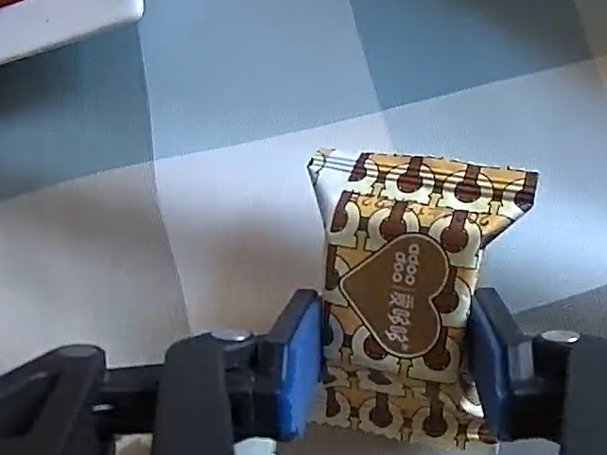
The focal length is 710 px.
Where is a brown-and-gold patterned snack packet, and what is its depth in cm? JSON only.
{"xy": [411, 227], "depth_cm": 13.0}
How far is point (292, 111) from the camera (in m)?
0.190
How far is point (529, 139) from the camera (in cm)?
18.8
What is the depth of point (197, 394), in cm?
7.7
